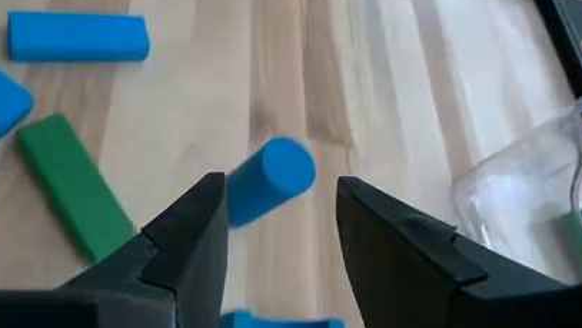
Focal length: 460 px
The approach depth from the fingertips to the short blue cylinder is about 3.6 inches.
